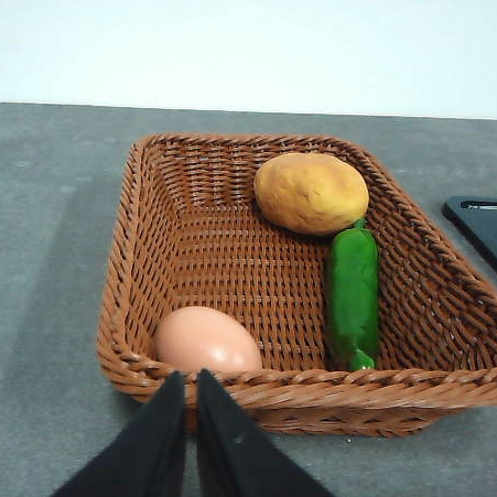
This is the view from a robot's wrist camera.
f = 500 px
Toward the wicker basket at pixel (194, 242), the egg must move in the image in this vertical direction: up.
The position of the orange-yellow round fruit at pixel (311, 193), relative to the green pepper at pixel (353, 281) in the camera's left/right, up/down and forward/back directions, is 0.013m left, 0.060m up and 0.049m forward.
In this photo, the way the green pepper must go, left or right, to reach the egg is left.
toward the egg, the camera-relative depth direction for the wicker basket at pixel (194, 242): closer
The orange-yellow round fruit at pixel (311, 193) is placed, relative to the wicker basket at pixel (194, 242), to the right in this shot.
